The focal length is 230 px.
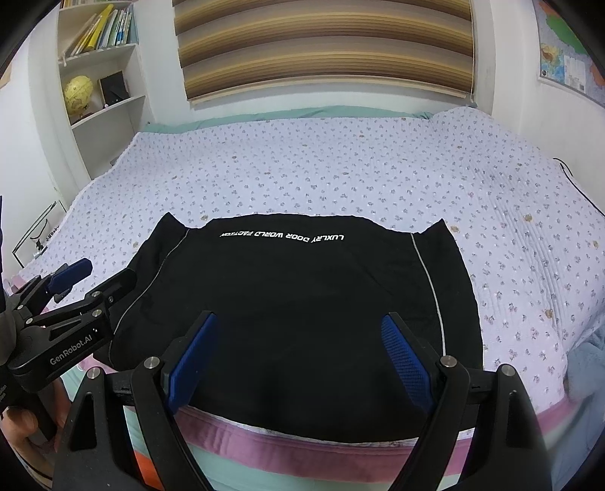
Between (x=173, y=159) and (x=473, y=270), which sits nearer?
(x=473, y=270)

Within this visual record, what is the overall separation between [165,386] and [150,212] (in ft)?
2.06

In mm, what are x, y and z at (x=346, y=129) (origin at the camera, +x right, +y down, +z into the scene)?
(168, -454, 769)

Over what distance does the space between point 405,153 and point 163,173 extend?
82.4 cm

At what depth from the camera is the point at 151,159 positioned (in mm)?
771

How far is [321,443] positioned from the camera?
186 mm

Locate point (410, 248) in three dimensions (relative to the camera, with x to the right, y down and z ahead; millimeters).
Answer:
(175, -4, 342)

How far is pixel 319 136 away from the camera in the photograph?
75.3 cm

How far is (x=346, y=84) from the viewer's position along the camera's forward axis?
77.3cm

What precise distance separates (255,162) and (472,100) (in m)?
1.02

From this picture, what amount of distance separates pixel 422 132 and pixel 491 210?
0.45m

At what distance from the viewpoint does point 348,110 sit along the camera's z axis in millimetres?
841

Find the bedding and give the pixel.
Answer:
(339, 450)

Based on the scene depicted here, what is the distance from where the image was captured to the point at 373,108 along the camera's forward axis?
829mm

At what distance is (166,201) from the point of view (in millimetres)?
564

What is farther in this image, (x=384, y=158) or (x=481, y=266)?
(x=384, y=158)

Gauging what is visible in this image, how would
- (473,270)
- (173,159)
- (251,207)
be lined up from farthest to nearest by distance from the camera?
(173,159) → (251,207) → (473,270)

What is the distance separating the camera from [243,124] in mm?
847
